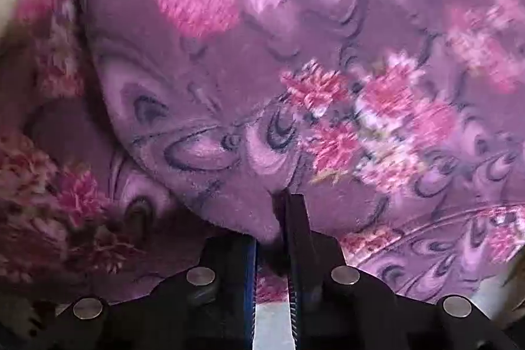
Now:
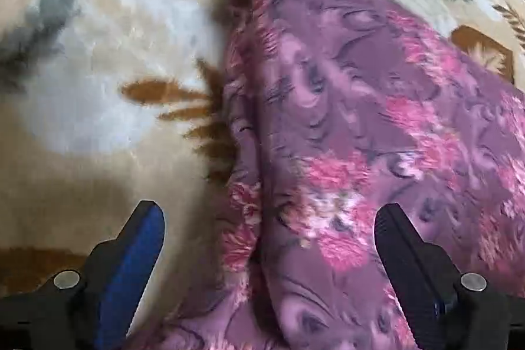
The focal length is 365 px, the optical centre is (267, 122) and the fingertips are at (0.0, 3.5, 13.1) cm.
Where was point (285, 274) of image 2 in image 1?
[99, 27]
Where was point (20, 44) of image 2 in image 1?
out of view
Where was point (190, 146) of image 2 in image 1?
out of view
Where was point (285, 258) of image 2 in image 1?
[96, 5]
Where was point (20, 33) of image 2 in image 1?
out of view
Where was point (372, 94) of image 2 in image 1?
out of view
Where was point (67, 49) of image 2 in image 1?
out of view
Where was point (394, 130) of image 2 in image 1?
out of view
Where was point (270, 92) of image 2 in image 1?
out of view
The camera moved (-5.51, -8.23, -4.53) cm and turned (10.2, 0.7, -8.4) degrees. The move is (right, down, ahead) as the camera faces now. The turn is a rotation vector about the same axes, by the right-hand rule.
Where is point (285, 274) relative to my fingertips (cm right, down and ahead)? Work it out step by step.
Match in image 1: (99, 27)
Lens distortion: too large to triangulate
Depth by eye ≈ 14.2 cm
Right of the camera ≈ 0.7 cm
Down from the camera ≈ 6.3 cm
From the fingertips = (right, down, depth) − fingertips = (0.7, 6.3, 14.2) − (0.0, 3.5, 13.1) = (0.7, 2.8, 1.1) cm
Would closing now pinch that exact spot? no
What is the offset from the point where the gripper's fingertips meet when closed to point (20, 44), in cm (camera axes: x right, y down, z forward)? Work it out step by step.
Match in image 1: out of view, so can't triangulate
Depth by eye ≈ 13.9 cm
Right of the camera ≈ -11.6 cm
Down from the camera ≈ -3.7 cm
From the fingertips = (right, down, depth) − fingertips = (-11.6, -3.7, 13.9) − (0.0, 3.5, 13.1) = (-11.6, -7.2, 0.8) cm
Would closing now pinch that exact spot? no
